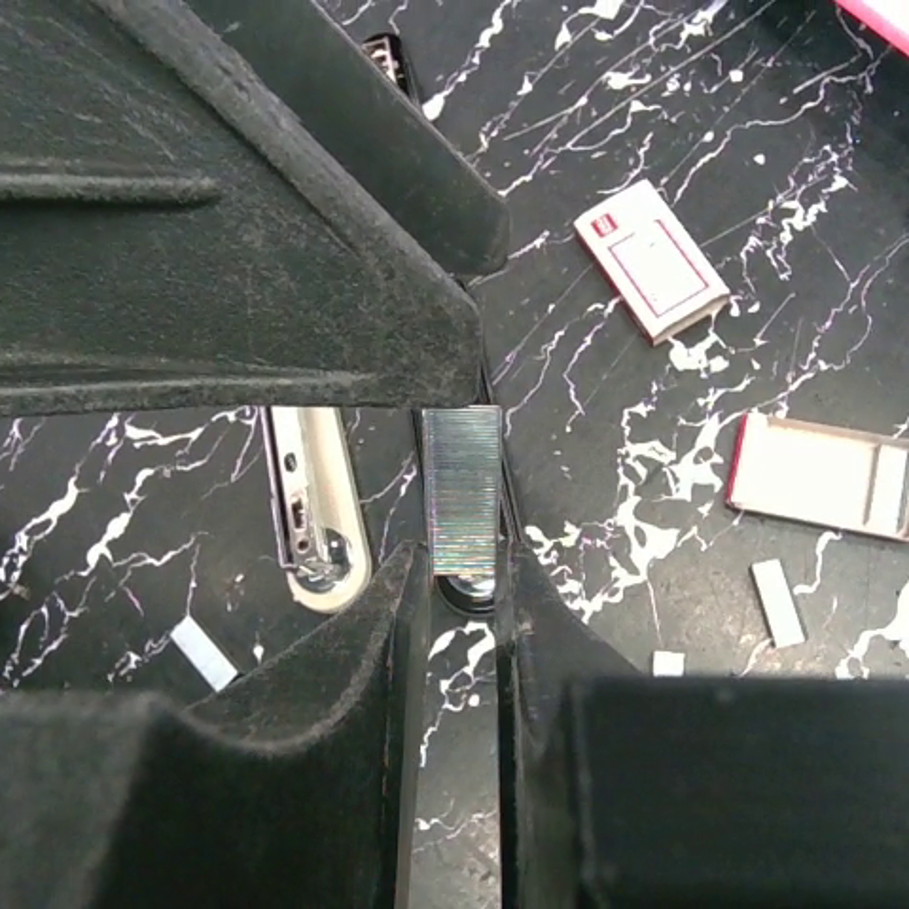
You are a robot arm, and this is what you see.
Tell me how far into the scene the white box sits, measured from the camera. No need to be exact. 36 centimetres
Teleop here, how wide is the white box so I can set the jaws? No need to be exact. 4 centimetres
